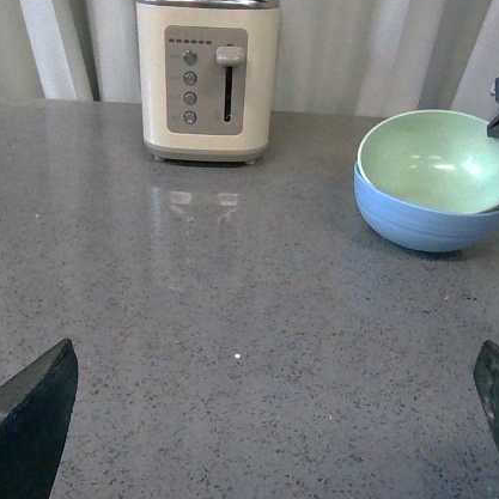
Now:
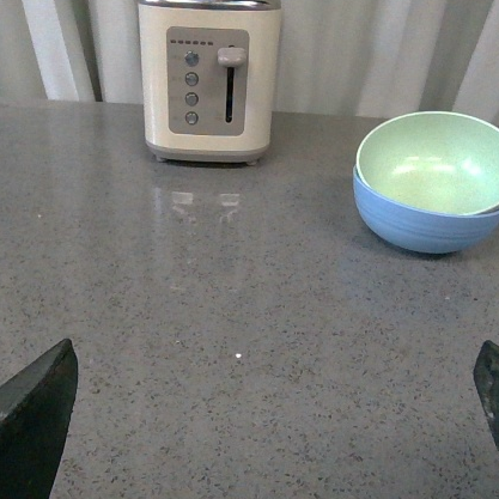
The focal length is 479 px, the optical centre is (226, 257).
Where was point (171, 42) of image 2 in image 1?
[169, 41]
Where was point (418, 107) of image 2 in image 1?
[417, 105]
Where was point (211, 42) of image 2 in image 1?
[209, 41]
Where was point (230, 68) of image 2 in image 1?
[228, 67]
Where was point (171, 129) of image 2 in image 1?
[169, 129]
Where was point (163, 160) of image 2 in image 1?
[161, 160]
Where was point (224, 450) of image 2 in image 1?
[223, 451]
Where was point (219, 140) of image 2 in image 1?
[217, 139]
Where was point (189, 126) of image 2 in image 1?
[187, 125]
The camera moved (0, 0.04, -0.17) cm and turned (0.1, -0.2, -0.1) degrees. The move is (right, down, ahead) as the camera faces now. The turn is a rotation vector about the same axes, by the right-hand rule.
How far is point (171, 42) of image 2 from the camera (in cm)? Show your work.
Match in image 1: (169, 41)
Lens distortion: small
With the camera's turn undone = (169, 41) rotated by (-0.1, 0.2, 0.1) degrees = (171, 42)
Disparity in x = 171 - 171 = 0 px, too small to triangulate
Estimated depth ≈ 48.5 cm
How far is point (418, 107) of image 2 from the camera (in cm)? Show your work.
Match in image 1: (417, 105)
Lens distortion: small
With the camera's turn undone = (417, 105) rotated by (-0.1, 0.2, 0.1) degrees = (419, 106)
Disparity in x = 419 - 418 = 1 px, too small to triangulate
Estimated depth ≈ 76.0 cm
